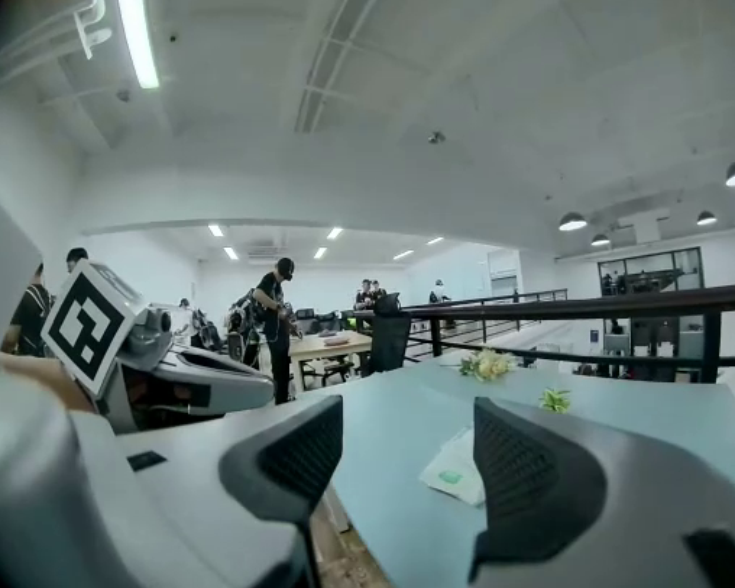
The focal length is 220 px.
Give me the depth of the pack at x=455, y=471. [feet]
approximately 0.9 ft

Determine the distance from pixel x=319, y=128 to the pack at x=455, y=471. [feet]
approximately 11.7 ft

Of pixel x=387, y=97 and pixel x=319, y=128, which lies nearer to the camera?
pixel x=387, y=97

Can you tell how far pixel x=355, y=174 is from the camera? [feet]
approximately 9.2 ft

Depth reading at pixel x=340, y=178? [feet]
approximately 9.1 ft

